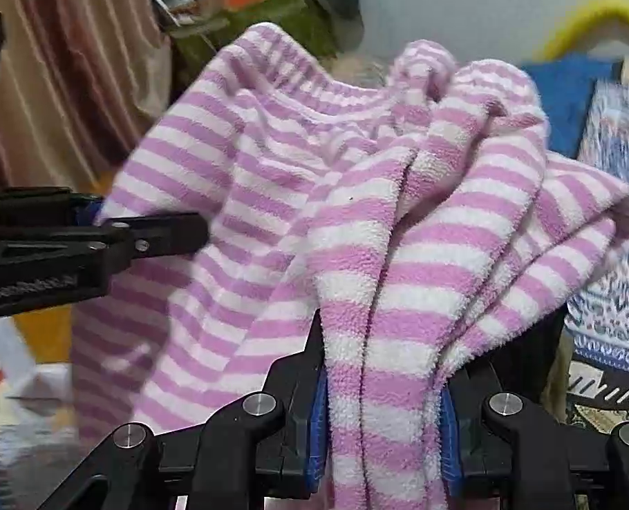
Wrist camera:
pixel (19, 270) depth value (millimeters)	118
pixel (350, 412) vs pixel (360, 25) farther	pixel (360, 25)
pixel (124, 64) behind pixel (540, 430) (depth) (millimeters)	1270
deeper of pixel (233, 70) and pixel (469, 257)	pixel (233, 70)
